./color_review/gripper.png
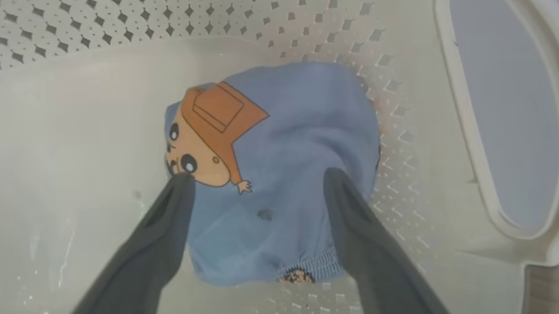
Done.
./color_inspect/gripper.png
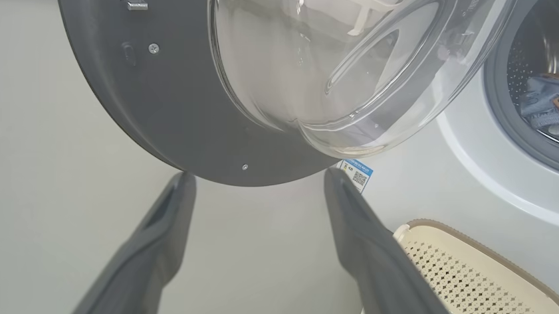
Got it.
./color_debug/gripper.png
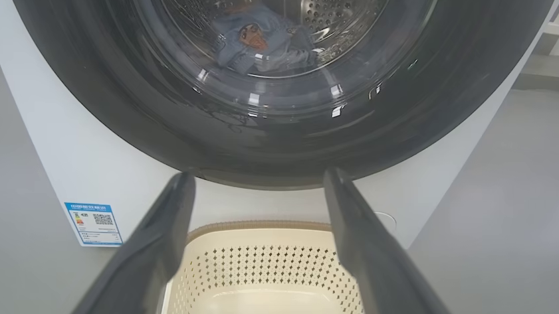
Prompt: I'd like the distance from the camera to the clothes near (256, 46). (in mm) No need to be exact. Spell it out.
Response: four hundred eighteen millimetres

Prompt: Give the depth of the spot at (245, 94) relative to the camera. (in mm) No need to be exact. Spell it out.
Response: three hundred ninety-four millimetres

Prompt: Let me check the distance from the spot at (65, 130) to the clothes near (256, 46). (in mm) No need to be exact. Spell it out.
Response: two hundred fifty-five millimetres

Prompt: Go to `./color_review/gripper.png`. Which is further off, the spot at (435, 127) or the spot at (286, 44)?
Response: the spot at (286, 44)

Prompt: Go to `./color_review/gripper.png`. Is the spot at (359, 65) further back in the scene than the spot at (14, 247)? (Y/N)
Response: N

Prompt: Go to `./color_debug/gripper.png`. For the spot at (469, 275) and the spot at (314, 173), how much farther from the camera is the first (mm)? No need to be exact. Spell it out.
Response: two hundred twenty-one millimetres

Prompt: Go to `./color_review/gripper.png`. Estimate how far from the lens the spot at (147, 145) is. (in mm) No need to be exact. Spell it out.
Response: two hundred ten millimetres

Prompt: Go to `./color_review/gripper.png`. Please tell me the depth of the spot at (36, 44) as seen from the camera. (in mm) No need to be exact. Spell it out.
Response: one hundred forty-nine millimetres

